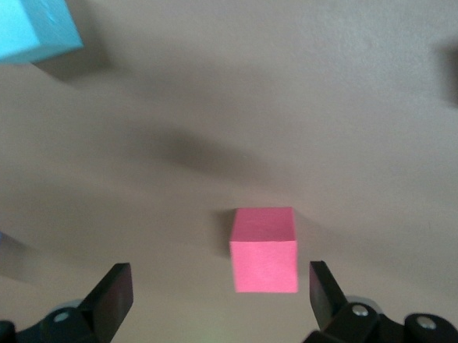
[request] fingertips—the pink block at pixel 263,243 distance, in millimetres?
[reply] 110 mm
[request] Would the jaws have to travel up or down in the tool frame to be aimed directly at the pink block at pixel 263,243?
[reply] down
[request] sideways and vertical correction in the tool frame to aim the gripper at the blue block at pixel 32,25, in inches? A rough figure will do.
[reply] 6 in to the left; 6 in up
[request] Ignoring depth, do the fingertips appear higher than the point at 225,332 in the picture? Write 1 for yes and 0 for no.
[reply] 1
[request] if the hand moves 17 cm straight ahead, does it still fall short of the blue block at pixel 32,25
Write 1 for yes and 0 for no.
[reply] 0
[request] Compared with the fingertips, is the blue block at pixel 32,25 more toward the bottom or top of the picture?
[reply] top
